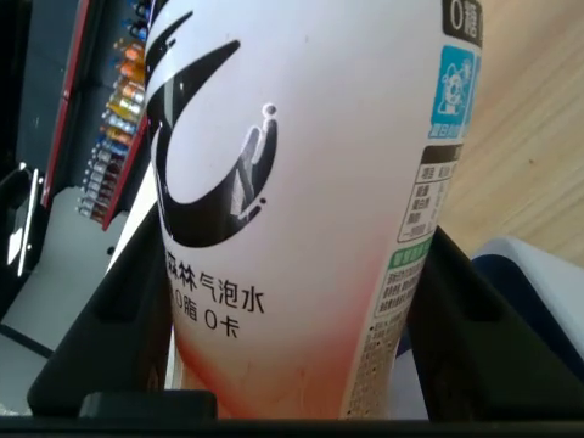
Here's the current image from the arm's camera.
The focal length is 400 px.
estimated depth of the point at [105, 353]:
71 millimeters
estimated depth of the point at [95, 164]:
2200 millimeters
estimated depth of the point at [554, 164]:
214 millimeters
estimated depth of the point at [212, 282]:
79 millimeters
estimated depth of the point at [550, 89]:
239 millimeters
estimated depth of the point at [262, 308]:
78 millimeters
